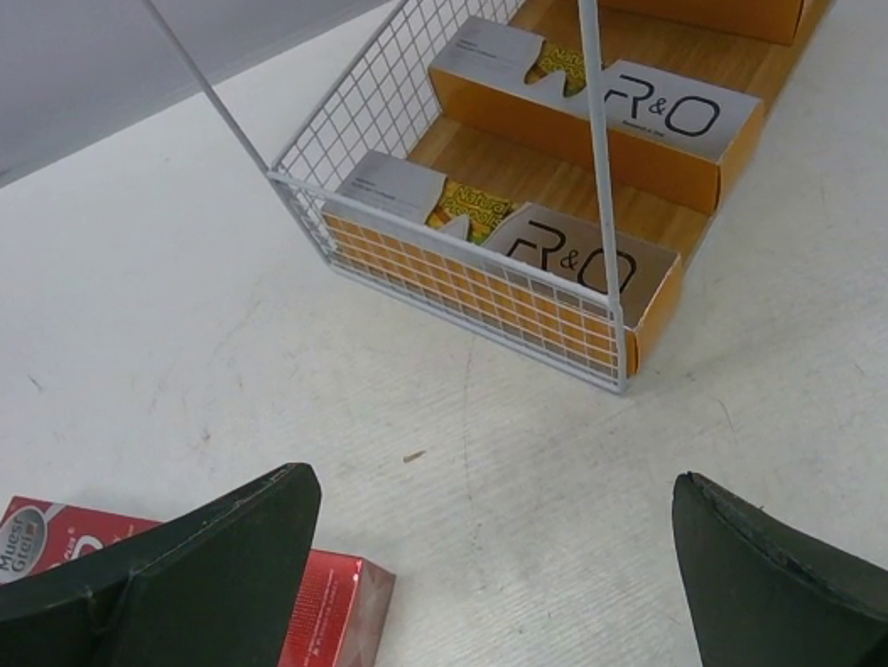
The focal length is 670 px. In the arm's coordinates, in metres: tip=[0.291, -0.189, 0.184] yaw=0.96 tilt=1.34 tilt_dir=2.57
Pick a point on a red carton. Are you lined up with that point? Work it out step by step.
Red carton: at (340, 612)
Where the gripper would land if lowered vertically: (567, 611)
Error right in the image ≈ -0.090 m
Error up in the image ≈ -0.006 m
Image right, in the arm's axes = (cos(yaw), sin(yaw)) = (cos(0.96), sin(0.96)) = (0.574, 0.819)
Image up, in the arm's axes = (-sin(yaw), cos(yaw)) = (-0.819, 0.574)
Move = error right × image right + error up × image up = -0.090 × (0.574, 0.819) + (-0.006) × (-0.819, 0.574) = (-0.047, -0.077) m
Target = tip + move = (0.291, -0.189) + (-0.047, -0.077) = (0.244, -0.266) m
Distance to move = √((-0.047)² + (-0.077)²) = 0.090 m
Lined up (within 0.02 m)? 0.090 ≥ 0.02, so no
